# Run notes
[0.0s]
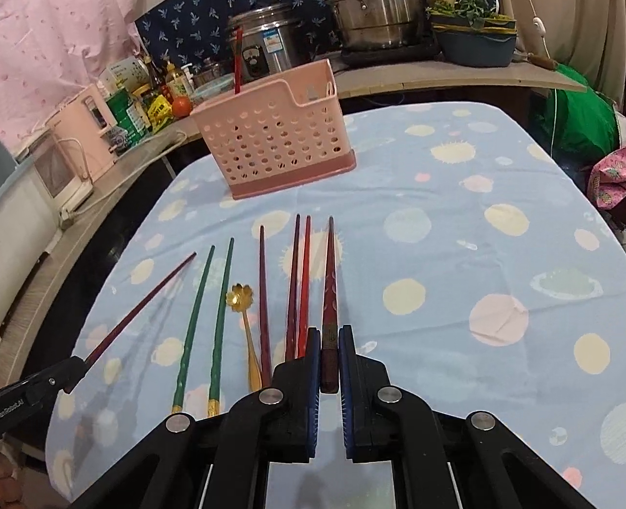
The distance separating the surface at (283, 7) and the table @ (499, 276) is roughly 959 mm.
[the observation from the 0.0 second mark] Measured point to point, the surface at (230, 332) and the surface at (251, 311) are 28 mm apart.
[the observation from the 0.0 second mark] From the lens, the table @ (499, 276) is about 213 mm away.
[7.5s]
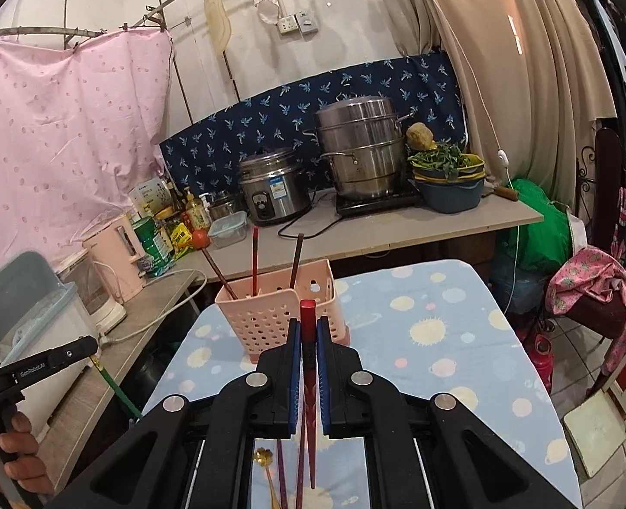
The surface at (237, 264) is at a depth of 779 mm.
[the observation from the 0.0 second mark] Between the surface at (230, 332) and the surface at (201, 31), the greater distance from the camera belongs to the surface at (201, 31).
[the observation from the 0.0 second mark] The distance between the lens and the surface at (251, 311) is 273 mm.
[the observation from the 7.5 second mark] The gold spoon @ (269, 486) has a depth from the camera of 242 mm.
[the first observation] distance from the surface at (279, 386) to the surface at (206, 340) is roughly 211 mm
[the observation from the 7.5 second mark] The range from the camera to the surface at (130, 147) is 938 mm.
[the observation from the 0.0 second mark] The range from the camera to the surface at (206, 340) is 265 mm.
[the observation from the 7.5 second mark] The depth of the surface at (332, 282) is 418 mm.
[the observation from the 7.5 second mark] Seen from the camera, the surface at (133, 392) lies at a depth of 566 mm.
